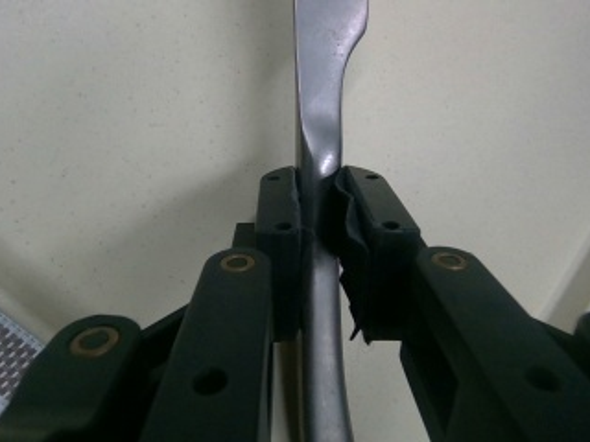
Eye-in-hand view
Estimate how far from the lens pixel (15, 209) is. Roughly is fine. 4 inches
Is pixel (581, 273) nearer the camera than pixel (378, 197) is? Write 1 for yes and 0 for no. 0
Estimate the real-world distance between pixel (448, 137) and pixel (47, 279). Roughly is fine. 5 inches
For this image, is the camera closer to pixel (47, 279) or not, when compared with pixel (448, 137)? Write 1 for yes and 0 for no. 1
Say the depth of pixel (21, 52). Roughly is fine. 4 inches
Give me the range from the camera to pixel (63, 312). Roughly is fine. 4 inches
